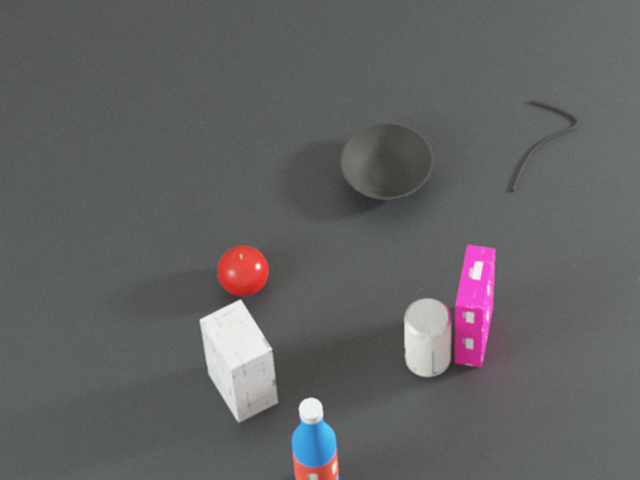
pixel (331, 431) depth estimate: 3.30 m
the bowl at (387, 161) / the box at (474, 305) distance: 0.41 m
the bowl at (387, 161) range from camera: 3.70 m
